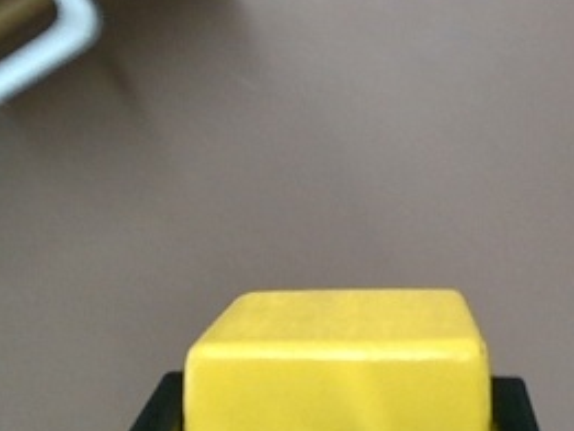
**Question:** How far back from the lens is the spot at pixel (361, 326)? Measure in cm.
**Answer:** Maybe 15.0 centimetres.

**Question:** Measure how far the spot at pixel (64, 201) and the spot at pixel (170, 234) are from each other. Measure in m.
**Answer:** Looks like 0.073 metres.

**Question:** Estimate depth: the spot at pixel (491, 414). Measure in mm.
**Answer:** I'd estimate 141 millimetres.

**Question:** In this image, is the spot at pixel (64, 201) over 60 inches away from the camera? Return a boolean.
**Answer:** False

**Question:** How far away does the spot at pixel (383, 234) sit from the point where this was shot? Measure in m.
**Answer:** The depth is 0.565 metres.

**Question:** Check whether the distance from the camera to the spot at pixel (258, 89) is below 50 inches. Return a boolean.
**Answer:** True

